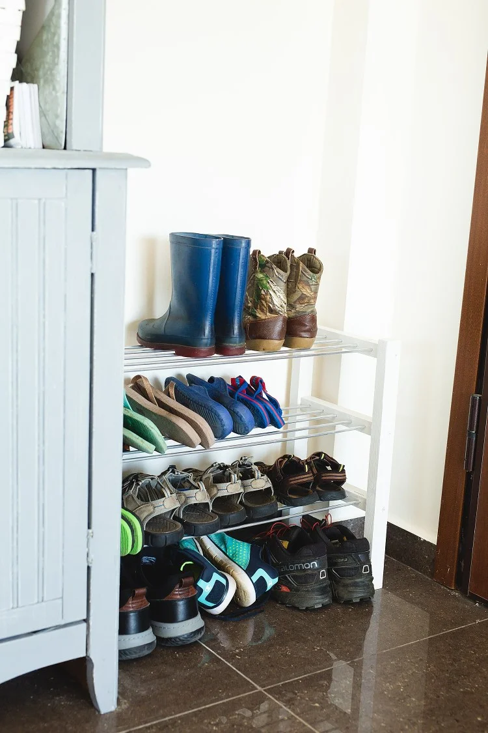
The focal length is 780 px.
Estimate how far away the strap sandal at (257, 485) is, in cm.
219.7
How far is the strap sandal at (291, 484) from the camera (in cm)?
225.6
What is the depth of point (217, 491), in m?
2.137
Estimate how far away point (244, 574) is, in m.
2.160
